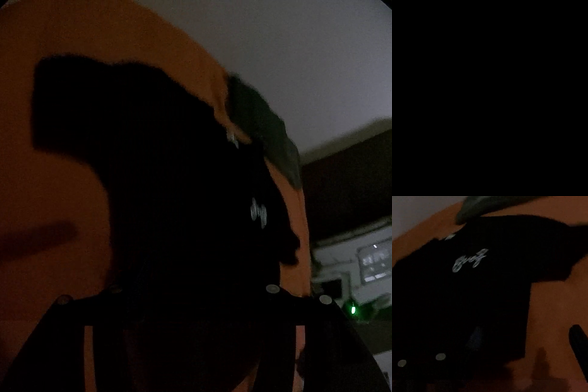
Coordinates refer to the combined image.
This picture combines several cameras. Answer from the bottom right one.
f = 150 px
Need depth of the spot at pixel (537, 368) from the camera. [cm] 14.4 centimeters.
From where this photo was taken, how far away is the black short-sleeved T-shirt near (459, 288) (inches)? Roughly 10.7 inches.
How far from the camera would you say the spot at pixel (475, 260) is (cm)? Maybe 29.9 centimeters.
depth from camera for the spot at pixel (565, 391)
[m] The depth is 0.115 meters.
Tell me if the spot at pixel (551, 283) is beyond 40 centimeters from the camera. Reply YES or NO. NO.
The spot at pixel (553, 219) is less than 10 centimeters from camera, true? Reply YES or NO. NO.
